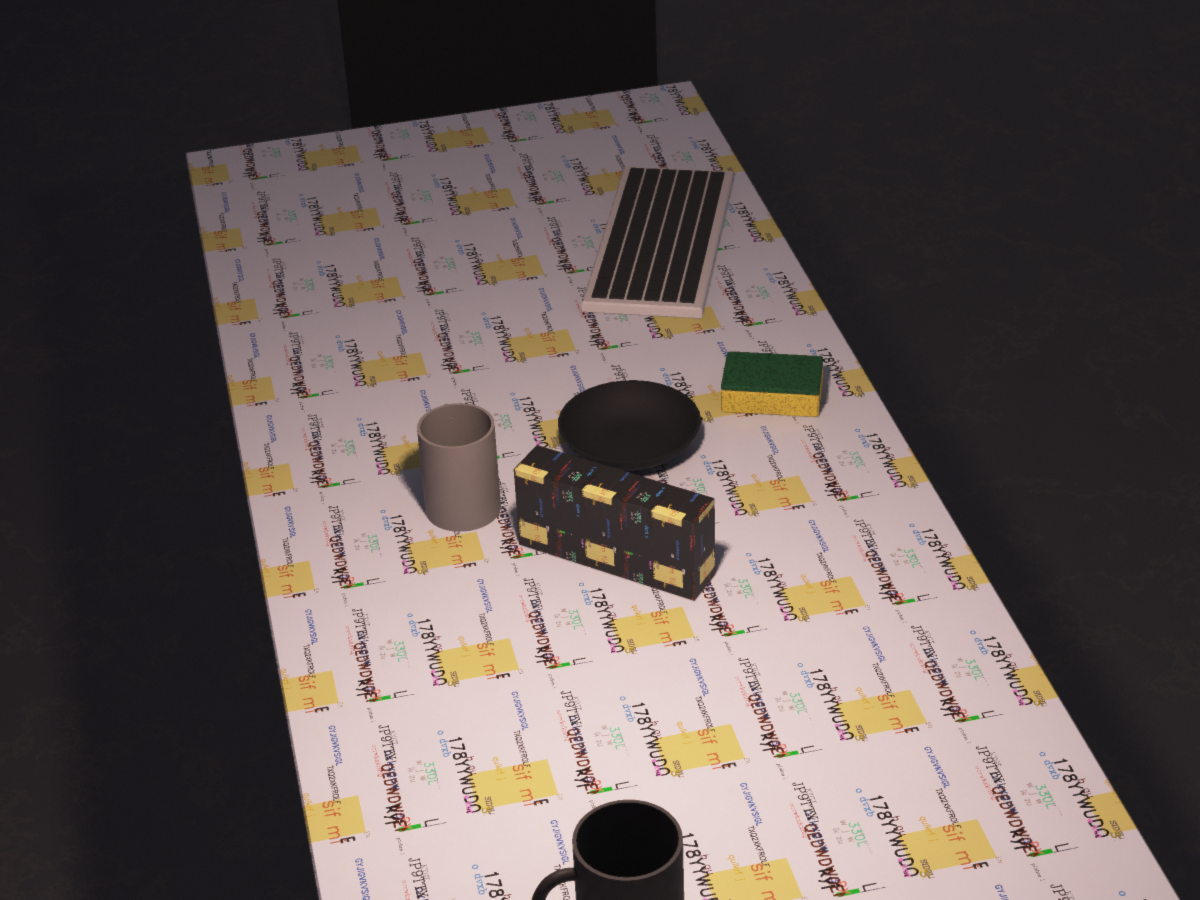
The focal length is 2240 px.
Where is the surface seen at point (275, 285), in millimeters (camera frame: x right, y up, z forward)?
(-359, 182, 2482)

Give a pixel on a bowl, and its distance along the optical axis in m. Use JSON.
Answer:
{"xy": [629, 424], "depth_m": 2.236}

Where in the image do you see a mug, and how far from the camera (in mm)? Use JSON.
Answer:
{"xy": [459, 467], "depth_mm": 2069}

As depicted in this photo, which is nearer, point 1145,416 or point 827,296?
point 1145,416

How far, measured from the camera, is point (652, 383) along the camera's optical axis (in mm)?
2244

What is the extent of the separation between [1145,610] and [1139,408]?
0.490m

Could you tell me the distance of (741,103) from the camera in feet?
14.347

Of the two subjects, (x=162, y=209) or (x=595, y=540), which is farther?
(x=162, y=209)

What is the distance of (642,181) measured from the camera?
2611mm

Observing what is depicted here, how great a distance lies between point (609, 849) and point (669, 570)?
14.93 inches

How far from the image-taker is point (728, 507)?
2128 mm

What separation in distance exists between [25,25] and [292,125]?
2.619ft

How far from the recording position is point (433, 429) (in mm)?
2116

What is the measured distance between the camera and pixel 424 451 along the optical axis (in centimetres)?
207.5

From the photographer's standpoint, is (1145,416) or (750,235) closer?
(750,235)

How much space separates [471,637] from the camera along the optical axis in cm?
199.0

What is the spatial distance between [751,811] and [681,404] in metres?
0.541

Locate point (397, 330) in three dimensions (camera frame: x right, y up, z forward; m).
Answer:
(-0.217, 0.128, 2.399)

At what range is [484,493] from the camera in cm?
209.7
